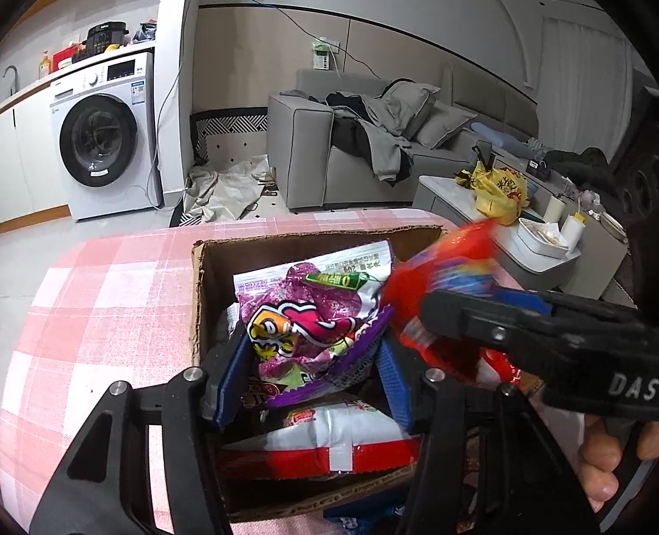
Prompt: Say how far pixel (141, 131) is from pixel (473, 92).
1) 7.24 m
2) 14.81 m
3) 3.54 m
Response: 3

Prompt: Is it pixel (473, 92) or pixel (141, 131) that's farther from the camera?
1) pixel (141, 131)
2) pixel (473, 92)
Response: 2

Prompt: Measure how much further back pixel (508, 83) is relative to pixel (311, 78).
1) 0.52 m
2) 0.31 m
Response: 1

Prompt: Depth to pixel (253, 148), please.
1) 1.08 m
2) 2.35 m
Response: 2

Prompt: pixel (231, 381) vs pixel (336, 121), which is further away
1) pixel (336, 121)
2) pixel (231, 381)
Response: 1

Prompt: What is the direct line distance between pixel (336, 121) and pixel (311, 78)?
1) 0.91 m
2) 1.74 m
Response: 1

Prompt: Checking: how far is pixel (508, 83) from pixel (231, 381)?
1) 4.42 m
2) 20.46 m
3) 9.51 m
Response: 1

